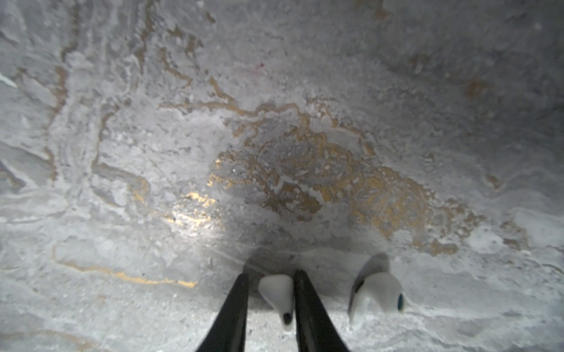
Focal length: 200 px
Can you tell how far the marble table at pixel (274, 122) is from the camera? 2.9 in
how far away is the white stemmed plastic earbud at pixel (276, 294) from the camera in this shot 3.3 in
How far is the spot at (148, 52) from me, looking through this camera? 2.7 in
